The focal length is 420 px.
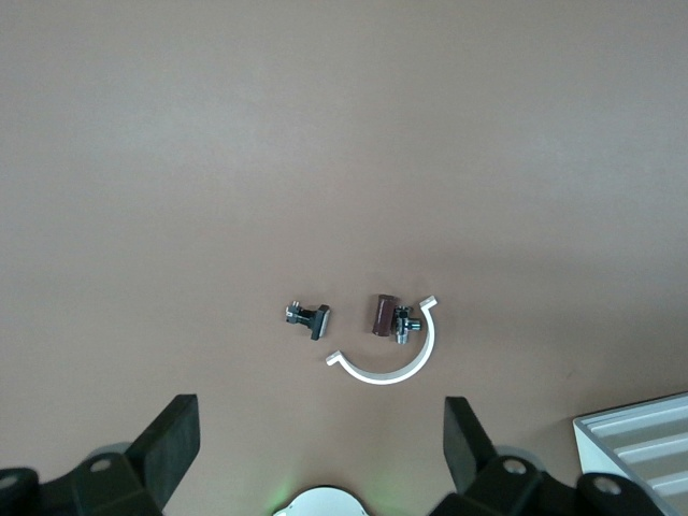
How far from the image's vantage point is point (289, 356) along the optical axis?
682 mm

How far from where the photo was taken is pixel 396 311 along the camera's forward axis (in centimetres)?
65.4

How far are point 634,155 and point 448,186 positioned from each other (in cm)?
28.3

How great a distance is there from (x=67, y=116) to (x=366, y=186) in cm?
45.7

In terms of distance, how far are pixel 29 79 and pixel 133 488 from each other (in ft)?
2.40

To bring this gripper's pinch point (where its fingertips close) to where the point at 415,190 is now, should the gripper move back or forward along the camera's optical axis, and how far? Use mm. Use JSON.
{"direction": "forward", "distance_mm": 468}

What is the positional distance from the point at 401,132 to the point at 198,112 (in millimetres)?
302

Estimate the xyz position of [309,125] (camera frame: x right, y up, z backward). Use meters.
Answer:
(-0.057, 0.203, -0.615)

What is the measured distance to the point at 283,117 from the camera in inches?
24.13

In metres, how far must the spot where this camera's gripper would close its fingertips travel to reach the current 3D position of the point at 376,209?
0.50

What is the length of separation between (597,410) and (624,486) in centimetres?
72.9

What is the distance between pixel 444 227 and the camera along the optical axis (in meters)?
0.64

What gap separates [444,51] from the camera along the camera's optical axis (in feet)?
1.95

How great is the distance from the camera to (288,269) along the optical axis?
655mm

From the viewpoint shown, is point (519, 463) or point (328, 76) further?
point (328, 76)

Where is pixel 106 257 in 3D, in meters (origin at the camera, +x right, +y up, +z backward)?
(-0.379, 0.008, -0.653)

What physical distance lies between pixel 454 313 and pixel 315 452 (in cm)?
33.6

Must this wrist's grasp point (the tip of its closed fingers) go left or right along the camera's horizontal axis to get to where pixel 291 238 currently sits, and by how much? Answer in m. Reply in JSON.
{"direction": "left", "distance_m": 0.076}

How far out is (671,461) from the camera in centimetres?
59.7

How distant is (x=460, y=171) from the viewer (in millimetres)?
626

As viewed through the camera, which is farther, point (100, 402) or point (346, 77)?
point (100, 402)

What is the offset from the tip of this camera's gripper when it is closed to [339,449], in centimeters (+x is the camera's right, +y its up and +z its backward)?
(-0.4, -25.9, -54.8)

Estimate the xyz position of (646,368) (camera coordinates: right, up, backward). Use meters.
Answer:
(0.496, -0.175, -0.684)

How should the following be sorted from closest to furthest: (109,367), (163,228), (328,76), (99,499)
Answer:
(99,499) → (328,76) → (163,228) → (109,367)

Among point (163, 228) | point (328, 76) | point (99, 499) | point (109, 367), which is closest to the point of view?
point (99, 499)

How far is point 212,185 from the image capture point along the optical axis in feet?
2.07

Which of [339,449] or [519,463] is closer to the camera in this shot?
[519,463]
